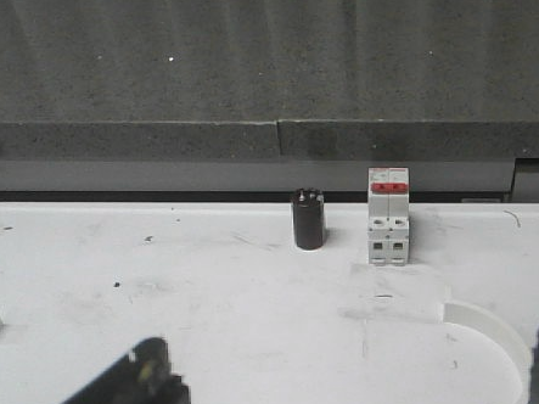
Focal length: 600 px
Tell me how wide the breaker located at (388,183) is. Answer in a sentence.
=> The real-world width of the breaker located at (388,183) is close to 3.4cm.
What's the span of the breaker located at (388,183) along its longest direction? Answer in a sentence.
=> End to end, the breaker located at (388,183) spans about 8.4cm.
